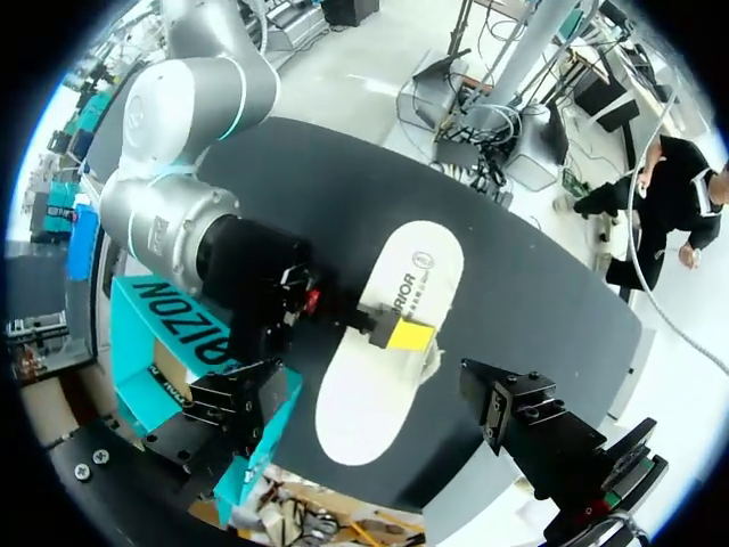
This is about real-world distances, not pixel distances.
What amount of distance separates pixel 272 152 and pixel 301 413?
47.9cm

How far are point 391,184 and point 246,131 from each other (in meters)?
0.319

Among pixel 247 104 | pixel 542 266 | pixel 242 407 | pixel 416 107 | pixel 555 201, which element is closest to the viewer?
pixel 242 407

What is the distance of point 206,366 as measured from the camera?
262mm

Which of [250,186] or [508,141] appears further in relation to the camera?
[508,141]

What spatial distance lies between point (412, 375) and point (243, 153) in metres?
0.467

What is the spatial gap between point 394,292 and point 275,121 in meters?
0.424

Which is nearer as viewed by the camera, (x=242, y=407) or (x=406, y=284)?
(x=242, y=407)

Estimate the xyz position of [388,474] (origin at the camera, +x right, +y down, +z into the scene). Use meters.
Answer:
(0.036, 0.401, 0.378)

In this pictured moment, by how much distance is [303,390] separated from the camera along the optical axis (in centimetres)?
37.6

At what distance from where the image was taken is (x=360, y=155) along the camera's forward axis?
0.365 m

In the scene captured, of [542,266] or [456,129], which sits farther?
[456,129]

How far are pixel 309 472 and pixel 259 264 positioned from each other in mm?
492

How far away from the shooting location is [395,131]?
99.5 cm

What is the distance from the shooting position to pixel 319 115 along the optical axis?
1.092m

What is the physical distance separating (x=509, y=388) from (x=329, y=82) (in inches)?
64.52

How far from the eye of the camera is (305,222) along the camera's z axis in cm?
36.8

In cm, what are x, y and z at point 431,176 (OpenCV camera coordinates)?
(9.8, -17.3, 36.3)

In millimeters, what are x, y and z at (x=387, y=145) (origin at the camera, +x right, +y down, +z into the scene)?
(75, -634, 1000)

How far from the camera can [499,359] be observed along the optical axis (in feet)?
1.198

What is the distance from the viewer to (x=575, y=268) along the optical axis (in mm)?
358

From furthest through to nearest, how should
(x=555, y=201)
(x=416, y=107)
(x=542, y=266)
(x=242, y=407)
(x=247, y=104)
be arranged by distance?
(x=555, y=201), (x=416, y=107), (x=542, y=266), (x=247, y=104), (x=242, y=407)

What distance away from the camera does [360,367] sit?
0.186m
